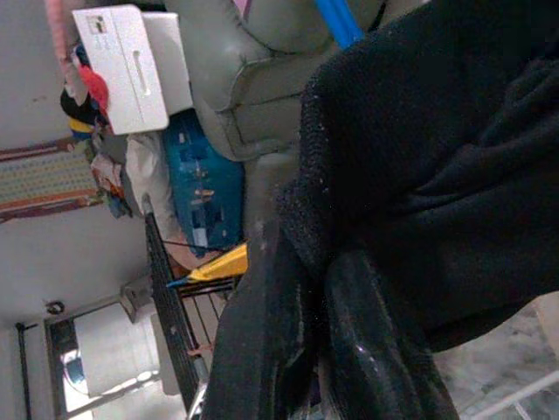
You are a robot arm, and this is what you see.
What distance is there between pixel [289, 262] and pixel [427, 241]? Use millimeters. Tell me briefly.
Around 51 millimeters, point to point.
Tell me the distance between pixel [427, 36] and pixel [312, 289]. Use millimeters. Tell me briefly.
73 millimeters or so.
I need to know if pixel [234, 85] is closer than 520 millimeters to the camera. Answer yes or no.
no
Along the viewing direction, how far away is pixel [289, 262]? Use millimeters. Tell me briefly.
Somewhere near 69 millimeters.
hey which is further back, pixel [427, 36] or pixel [312, 289]
Tell me briefly.
That's pixel [427, 36].
How far does pixel [296, 257] lie from the point of view of this shot? Use millimeters. Tell me briefly.
70 millimeters.
Can you tell how far pixel [125, 26] is from the camera? Use millimeters. Tell me briefly.
Depth: 1021 millimeters.
